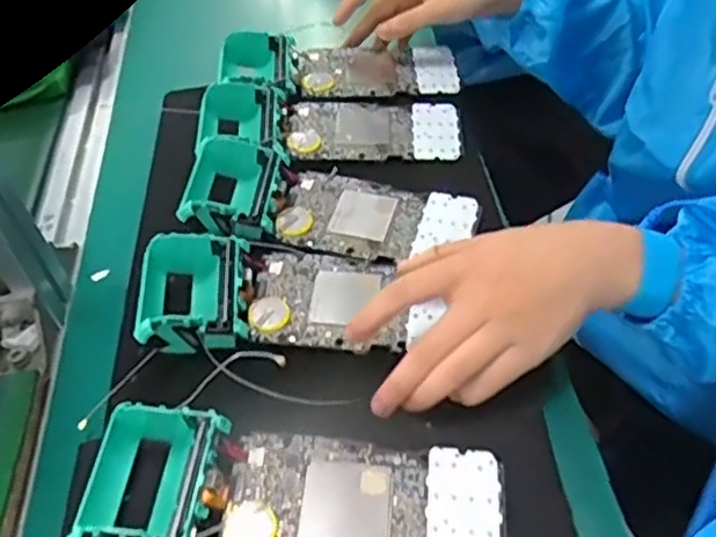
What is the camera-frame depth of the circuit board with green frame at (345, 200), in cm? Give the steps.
Edge pixels: (195, 162), (475, 233)
True size across the line of sight ≈ 19.2 cm
Apparent size = √((475 - 195)² + (233 - 162)²) = 289 px
Focal length ≈ 740 px
Distance from the camera = focal length · true size / apparent size = 740 · 19.2 / 289 = 49.2 cm
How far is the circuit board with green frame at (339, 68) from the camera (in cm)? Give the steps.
Edge pixels: (219, 60), (460, 79)
True size across the line of sight ≈ 19.9 cm
Apparent size = √((460 - 219)² + (79 - 60)²) = 242 px
Distance from the camera = focal length · true size / apparent size = 740 · 19.9 / 242 = 60.9 cm
